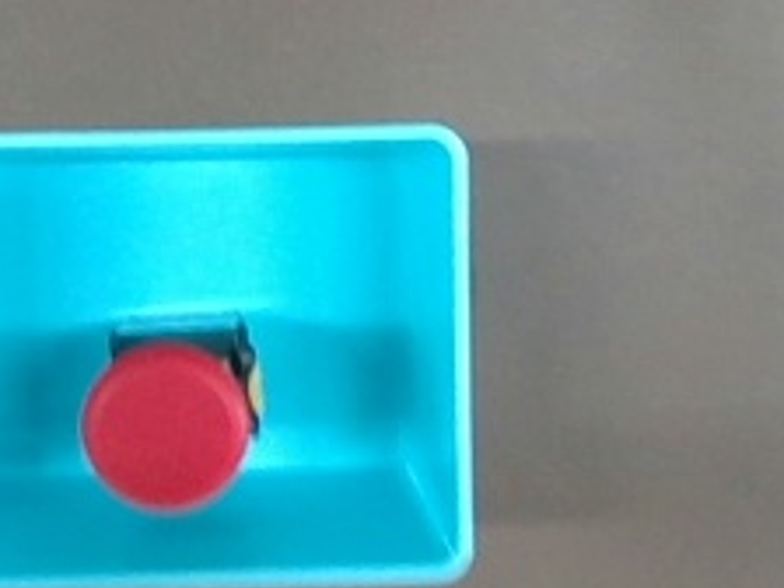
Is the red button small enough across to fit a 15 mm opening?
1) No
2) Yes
1) No
